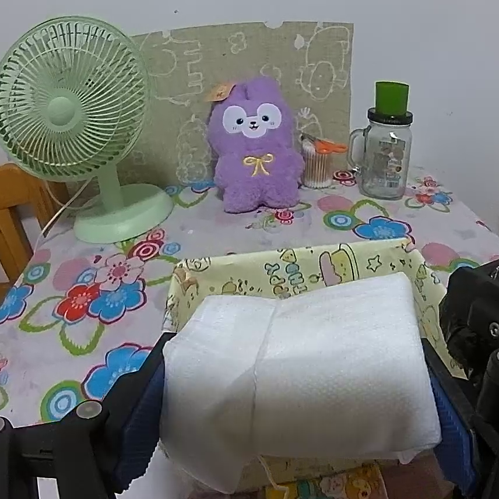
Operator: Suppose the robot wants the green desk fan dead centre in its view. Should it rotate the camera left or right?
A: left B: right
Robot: A: left
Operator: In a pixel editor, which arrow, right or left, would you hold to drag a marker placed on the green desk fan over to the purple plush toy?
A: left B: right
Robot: B: right
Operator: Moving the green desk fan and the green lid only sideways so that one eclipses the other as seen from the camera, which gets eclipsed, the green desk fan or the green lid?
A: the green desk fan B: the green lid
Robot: B: the green lid
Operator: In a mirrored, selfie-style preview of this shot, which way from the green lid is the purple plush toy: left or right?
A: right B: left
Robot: A: right
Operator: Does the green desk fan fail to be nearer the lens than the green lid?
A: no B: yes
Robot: A: no
